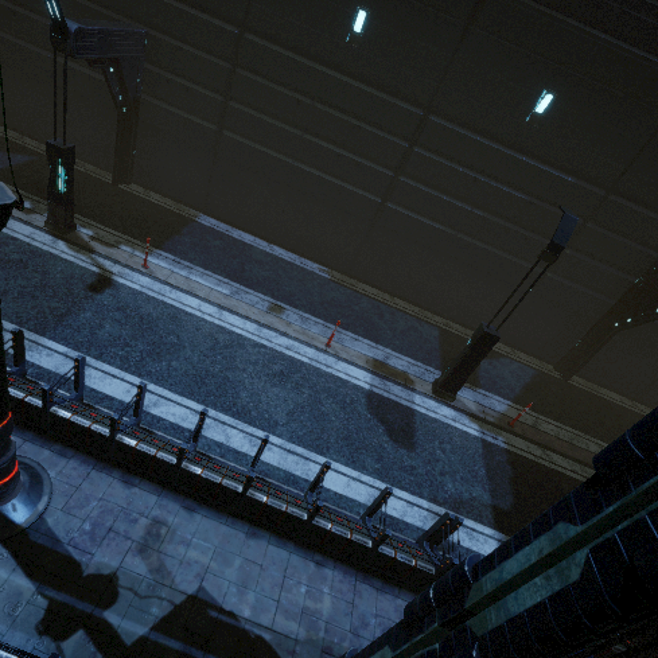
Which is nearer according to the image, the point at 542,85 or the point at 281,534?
the point at 281,534

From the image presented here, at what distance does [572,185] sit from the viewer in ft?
44.7

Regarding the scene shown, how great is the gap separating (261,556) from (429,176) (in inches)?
469

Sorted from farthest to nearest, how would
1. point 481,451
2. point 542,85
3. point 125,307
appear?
point 542,85 > point 481,451 > point 125,307

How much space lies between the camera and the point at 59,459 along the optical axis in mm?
7060

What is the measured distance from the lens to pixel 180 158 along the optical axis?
15181mm

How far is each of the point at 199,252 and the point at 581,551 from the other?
12941mm

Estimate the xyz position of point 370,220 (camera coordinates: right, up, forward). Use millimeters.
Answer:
(1386, 3751, 15117)

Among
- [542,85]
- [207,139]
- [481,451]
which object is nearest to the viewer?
[481,451]

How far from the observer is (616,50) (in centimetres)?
1181

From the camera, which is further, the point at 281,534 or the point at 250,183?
the point at 250,183

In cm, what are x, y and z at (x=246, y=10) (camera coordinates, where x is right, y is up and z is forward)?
(-245, 935, 1270)

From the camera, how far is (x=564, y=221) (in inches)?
398

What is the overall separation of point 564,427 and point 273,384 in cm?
956

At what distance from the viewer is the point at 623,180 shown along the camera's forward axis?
13568 millimetres

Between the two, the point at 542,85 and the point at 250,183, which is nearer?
the point at 542,85

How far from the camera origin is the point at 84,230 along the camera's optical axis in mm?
12404

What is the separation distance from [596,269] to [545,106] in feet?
18.0

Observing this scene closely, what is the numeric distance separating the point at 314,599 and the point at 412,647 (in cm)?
280

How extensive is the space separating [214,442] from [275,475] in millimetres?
1402

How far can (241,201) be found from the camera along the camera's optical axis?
1568cm

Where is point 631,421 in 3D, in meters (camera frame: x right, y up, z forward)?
(10.63, -3.31, 15.98)

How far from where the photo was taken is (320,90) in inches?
522
